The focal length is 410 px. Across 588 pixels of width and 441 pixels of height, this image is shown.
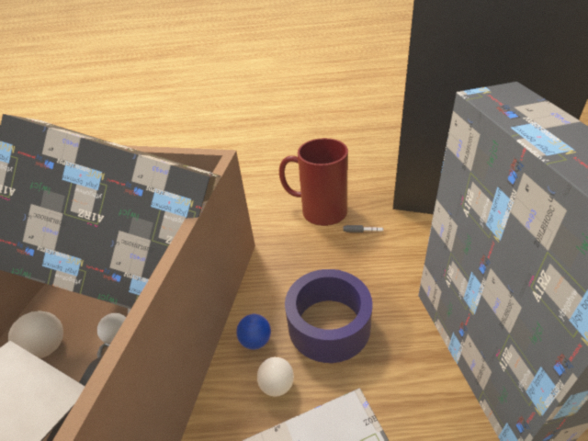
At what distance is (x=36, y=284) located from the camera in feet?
1.928

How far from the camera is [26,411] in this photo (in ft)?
1.274

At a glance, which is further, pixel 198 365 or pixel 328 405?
pixel 198 365

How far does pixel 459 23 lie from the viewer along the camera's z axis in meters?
0.470

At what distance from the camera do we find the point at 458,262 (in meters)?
0.412

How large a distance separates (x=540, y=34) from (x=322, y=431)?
1.517 ft

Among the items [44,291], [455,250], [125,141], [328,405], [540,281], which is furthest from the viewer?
[125,141]

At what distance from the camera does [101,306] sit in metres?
0.564

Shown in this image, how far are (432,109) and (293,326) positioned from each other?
0.331m

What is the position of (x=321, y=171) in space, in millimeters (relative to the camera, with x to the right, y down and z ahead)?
(38, -70, 586)

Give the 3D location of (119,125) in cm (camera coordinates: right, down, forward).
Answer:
(-40.9, -22.4, 97.3)

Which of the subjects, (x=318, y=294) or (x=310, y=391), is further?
(x=318, y=294)

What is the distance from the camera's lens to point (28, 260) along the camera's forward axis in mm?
437

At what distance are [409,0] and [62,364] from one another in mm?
1629

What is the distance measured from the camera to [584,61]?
0.457 meters

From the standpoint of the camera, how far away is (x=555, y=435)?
0.354 m

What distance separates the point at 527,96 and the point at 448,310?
233mm

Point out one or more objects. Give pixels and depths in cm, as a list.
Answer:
- ball [275, 377]: 43.0 cm
- box [89, 209]: 42.8 cm
- plug [360, 229]: 62.8 cm
